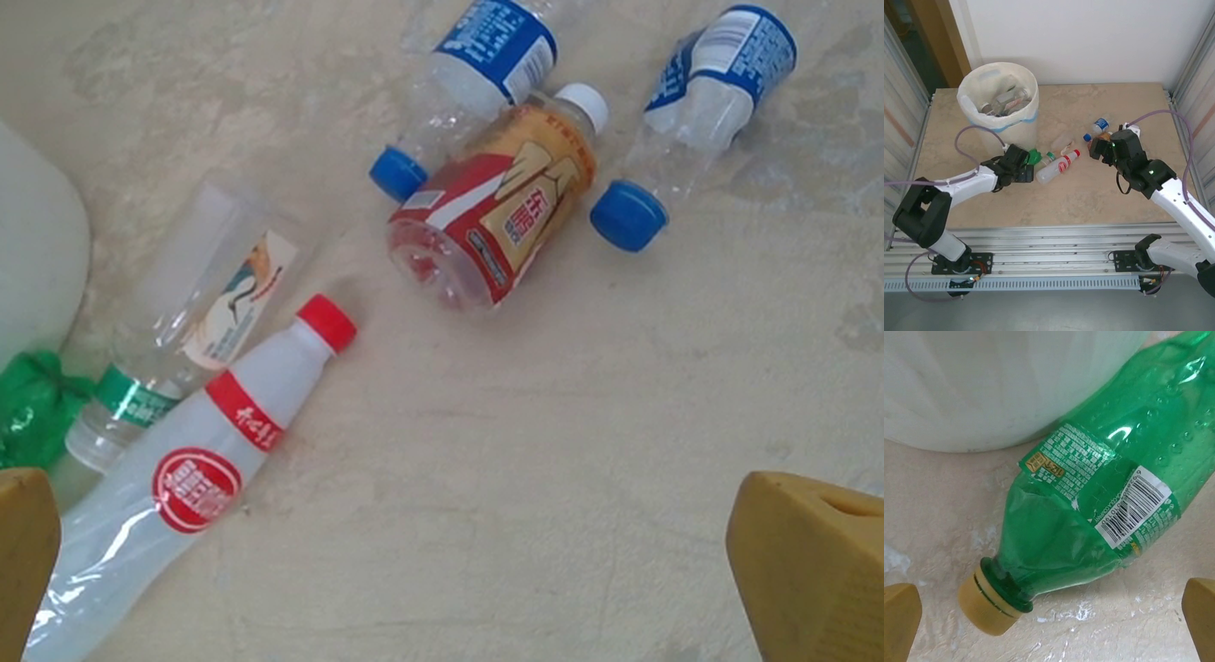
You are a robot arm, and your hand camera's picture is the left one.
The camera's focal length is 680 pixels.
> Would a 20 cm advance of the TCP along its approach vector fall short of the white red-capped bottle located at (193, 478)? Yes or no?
No.
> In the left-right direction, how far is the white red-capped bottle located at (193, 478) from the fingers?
8.9 cm left.
